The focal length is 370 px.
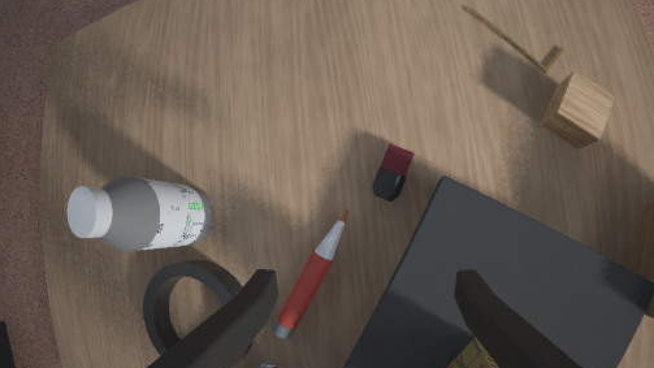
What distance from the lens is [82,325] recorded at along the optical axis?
321mm

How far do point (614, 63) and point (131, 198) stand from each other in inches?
14.70

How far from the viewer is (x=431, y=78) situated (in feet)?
0.85

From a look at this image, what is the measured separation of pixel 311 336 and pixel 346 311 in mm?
35

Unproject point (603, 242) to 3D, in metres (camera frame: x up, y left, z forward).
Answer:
(-0.045, -0.208, 0.217)

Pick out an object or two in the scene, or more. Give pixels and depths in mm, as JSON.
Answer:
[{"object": "plug", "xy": [392, 173], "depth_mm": 243}, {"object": "marker", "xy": [308, 282], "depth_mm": 250}, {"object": "box", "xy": [516, 269], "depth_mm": 194}, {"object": "hex key", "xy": [516, 46], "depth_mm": 242}, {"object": "bottle", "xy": [141, 213], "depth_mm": 206}, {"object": "block", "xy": [577, 111], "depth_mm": 199}]

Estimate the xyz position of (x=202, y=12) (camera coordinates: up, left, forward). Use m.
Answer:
(0.166, 0.123, 0.315)

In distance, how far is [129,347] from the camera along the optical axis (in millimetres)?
303

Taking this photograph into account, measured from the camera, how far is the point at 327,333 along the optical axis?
0.26 meters

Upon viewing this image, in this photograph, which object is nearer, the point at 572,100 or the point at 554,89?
the point at 572,100

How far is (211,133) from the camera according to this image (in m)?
0.30

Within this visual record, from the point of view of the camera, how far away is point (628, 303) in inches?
6.76

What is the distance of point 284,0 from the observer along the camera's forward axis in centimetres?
29.5

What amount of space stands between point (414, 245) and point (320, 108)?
0.13m

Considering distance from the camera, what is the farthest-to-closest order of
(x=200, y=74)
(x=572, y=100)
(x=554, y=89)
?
(x=200, y=74), (x=554, y=89), (x=572, y=100)

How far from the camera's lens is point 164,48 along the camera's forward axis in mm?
321

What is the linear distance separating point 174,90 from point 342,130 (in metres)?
0.17
